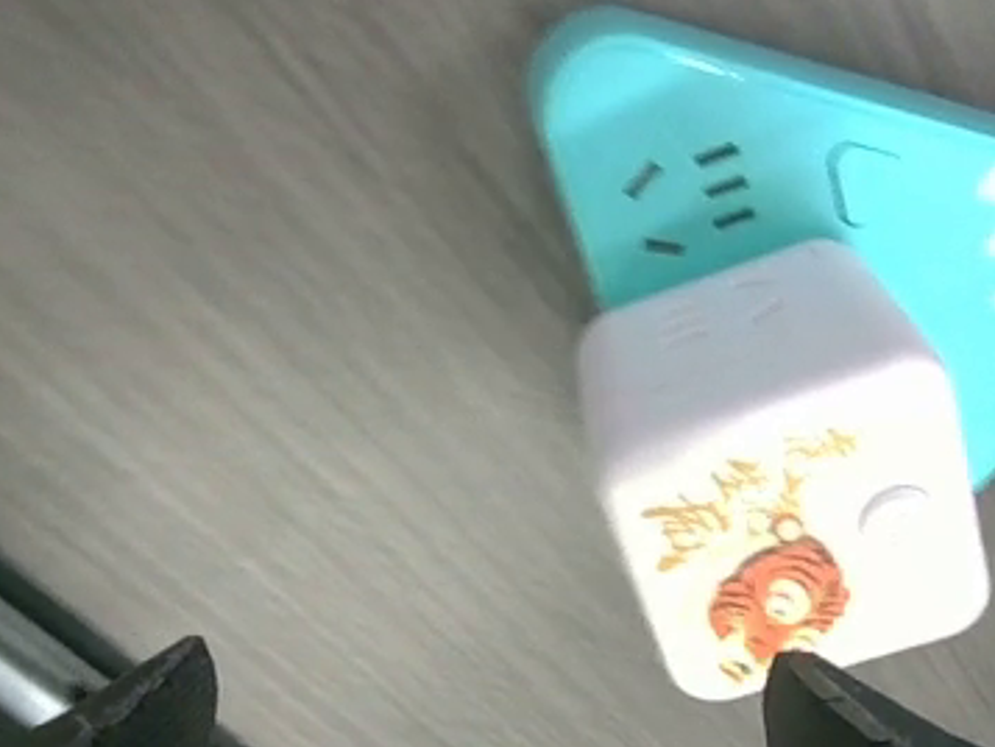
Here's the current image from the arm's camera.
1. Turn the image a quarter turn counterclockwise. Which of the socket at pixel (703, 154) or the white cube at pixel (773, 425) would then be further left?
The socket.
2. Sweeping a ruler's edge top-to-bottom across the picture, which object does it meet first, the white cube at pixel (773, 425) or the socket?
The socket.
